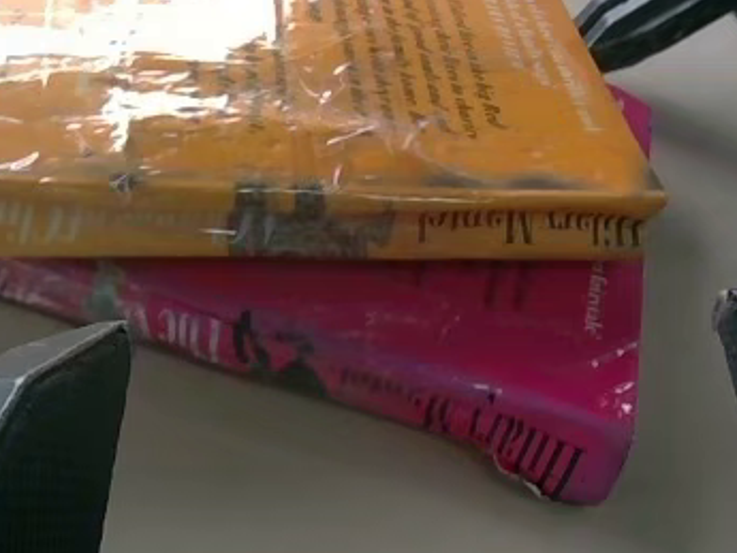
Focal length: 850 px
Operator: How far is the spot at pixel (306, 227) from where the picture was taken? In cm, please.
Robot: I'd say 19.5cm.
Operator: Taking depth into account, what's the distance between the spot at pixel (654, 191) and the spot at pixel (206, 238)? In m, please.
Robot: It comes to 0.111m.
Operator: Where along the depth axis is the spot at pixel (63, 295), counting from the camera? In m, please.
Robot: Around 0.203m.
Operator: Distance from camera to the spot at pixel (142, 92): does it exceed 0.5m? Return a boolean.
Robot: False
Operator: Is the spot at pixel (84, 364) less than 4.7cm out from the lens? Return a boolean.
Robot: False
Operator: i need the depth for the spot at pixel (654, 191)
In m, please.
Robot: Roughly 0.213m.
